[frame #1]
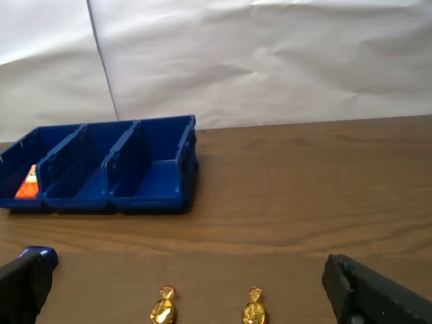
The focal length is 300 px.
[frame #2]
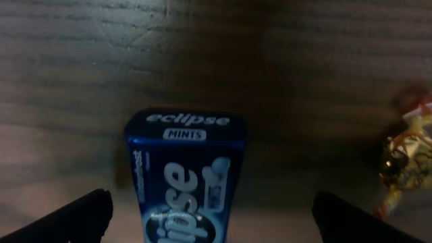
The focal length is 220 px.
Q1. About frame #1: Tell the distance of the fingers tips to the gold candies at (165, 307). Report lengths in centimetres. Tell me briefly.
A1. approx 19.4 cm

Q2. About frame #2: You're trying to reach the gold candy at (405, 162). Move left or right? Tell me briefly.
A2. Right, I think.

